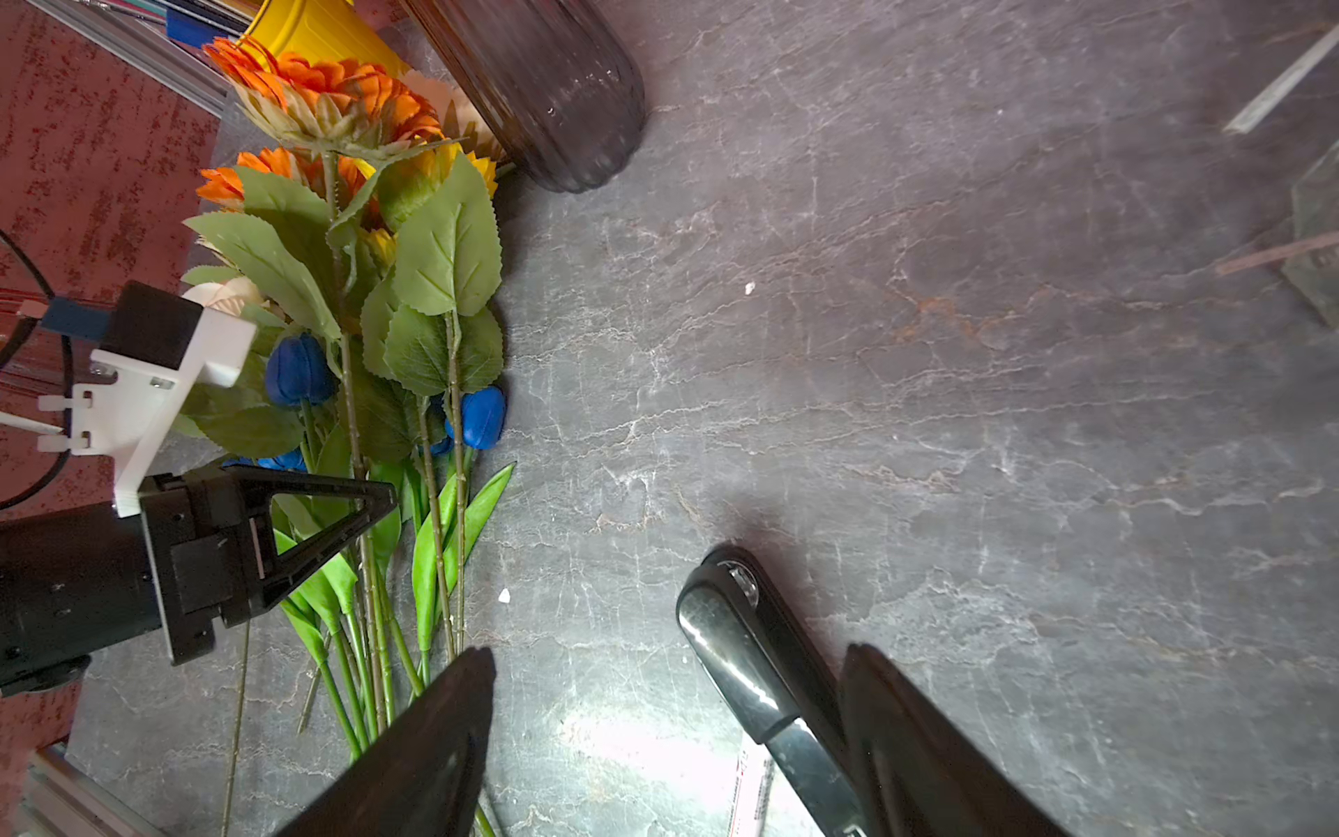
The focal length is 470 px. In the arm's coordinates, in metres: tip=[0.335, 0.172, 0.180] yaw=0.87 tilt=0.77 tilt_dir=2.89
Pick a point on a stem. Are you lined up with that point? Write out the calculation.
Stem: at (425, 460)
Going straight down, the gripper lands at: (789, 582)
Offset right in the image ≈ -0.229 m
Offset up in the image ≈ 0.064 m
Image right, in the arm's axes = (cos(yaw), sin(yaw)) = (cos(0.87), sin(0.87)) = (0.645, 0.764)
Image up, in the arm's axes = (-sin(yaw), cos(yaw)) = (-0.764, 0.645)
Move = offset right · image right + offset up · image up = -0.229 · (0.645, 0.764) + 0.064 · (-0.764, 0.645) = (-0.197, -0.134) m
Target = tip + move = (0.335, 0.172) + (-0.197, -0.134) = (0.138, 0.038) m
Length of the move = √((-0.197)² + (-0.134)²) = 0.238 m
Lined up (within 0.02 m)? 0.238 ≥ 0.02, so no
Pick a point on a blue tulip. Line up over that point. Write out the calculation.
Blue tulip: at (300, 379)
Going straight down, the gripper lands at: (789, 582)
Offset right in the image ≈ -0.274 m
Offset up in the image ≈ 0.106 m
Image right, in the arm's axes = (cos(yaw), sin(yaw)) = (cos(0.87), sin(0.87)) = (0.645, 0.764)
Image up, in the arm's axes = (-sin(yaw), cos(yaw)) = (-0.764, 0.645)
Move = offset right · image right + offset up · image up = -0.274 · (0.645, 0.764) + 0.106 · (-0.764, 0.645) = (-0.258, -0.141) m
Target = tip + move = (0.335, 0.172) + (-0.258, -0.141) = (0.077, 0.031) m
Length of the move = √((-0.258)² + (-0.141)²) = 0.294 m
Lined up to begin with (within 0.02 m)? 0.294 ≥ 0.02, so no
